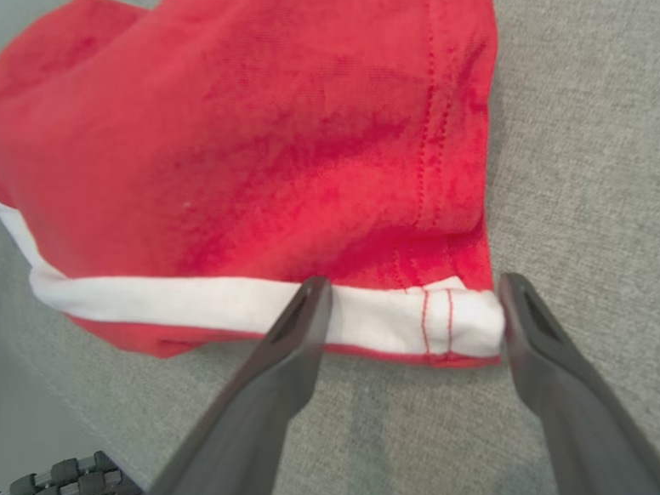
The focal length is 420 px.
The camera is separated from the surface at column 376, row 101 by eleven centimetres.
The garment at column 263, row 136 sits eleven centimetres from the camera.
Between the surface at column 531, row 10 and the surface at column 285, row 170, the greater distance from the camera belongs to the surface at column 531, row 10.
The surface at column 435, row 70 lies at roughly ten centimetres from the camera.
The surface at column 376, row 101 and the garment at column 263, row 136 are three centimetres apart.
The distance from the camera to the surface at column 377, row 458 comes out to twelve centimetres.
